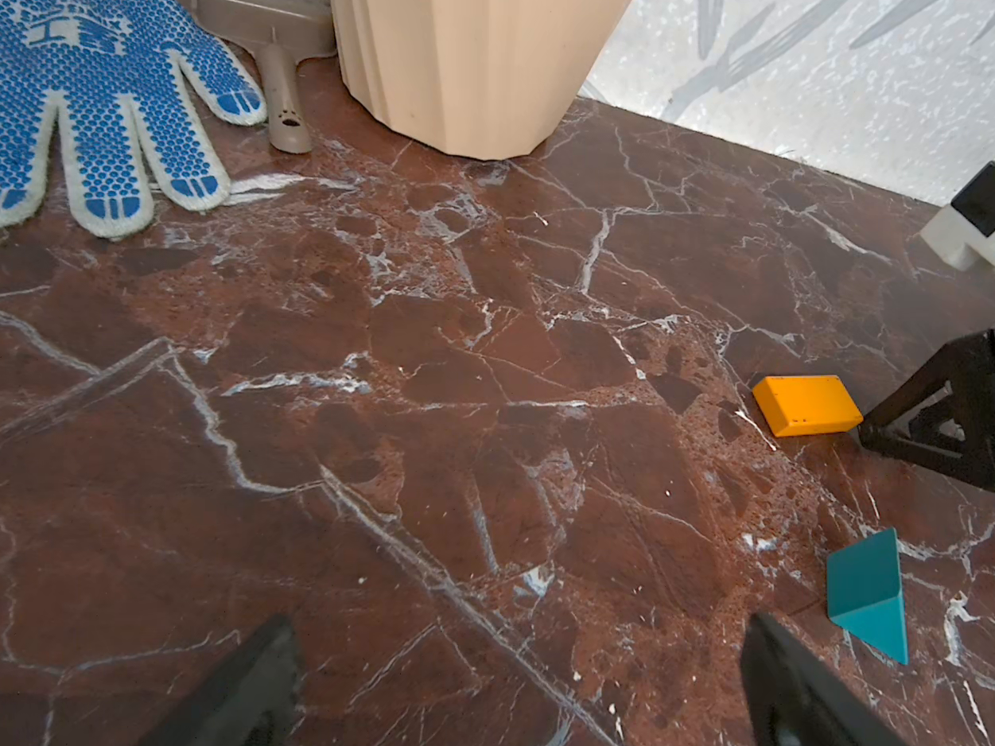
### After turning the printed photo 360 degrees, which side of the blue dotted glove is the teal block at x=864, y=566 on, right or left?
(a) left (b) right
(b)

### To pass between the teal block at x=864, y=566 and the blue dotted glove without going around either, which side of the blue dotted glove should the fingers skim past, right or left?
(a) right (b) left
(a)

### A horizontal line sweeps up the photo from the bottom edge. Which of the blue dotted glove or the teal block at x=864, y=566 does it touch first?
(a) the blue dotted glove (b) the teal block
(b)

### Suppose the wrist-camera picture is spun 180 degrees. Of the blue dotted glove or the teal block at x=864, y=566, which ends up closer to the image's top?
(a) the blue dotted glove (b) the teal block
(b)

